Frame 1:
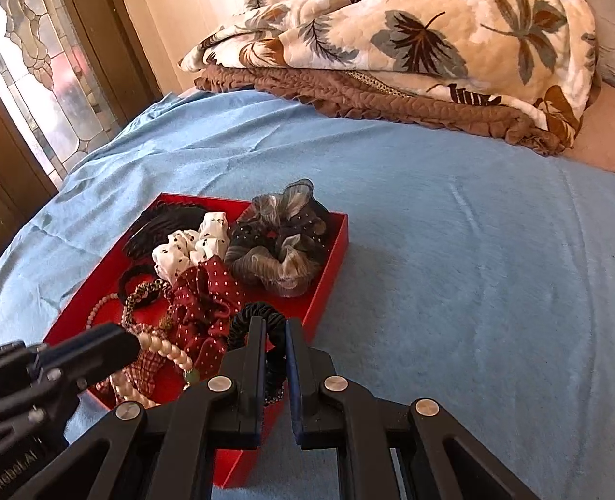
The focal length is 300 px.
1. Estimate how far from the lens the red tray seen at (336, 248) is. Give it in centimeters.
24.6 cm
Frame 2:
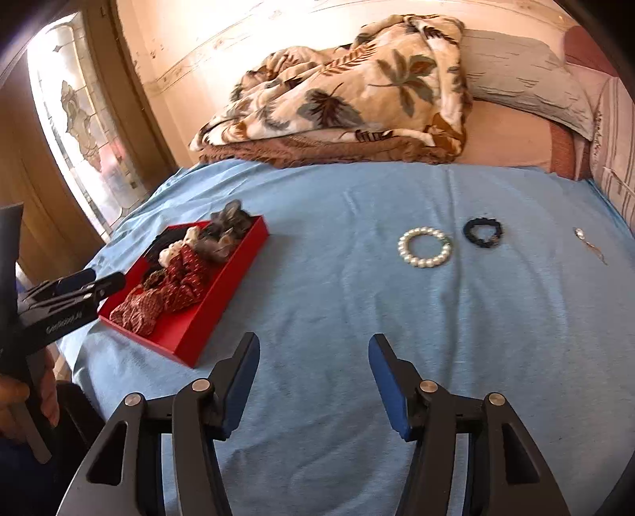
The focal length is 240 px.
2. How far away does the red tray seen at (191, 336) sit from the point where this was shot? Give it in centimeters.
22.8 cm
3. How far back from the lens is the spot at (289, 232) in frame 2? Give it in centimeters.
36.8 cm
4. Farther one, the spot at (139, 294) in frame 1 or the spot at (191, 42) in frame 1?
The spot at (191, 42) in frame 1
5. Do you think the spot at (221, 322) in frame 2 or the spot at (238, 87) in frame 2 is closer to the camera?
The spot at (221, 322) in frame 2
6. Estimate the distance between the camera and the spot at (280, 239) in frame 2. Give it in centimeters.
36.1 cm
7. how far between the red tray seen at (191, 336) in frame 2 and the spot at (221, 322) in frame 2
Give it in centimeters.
4.7 cm
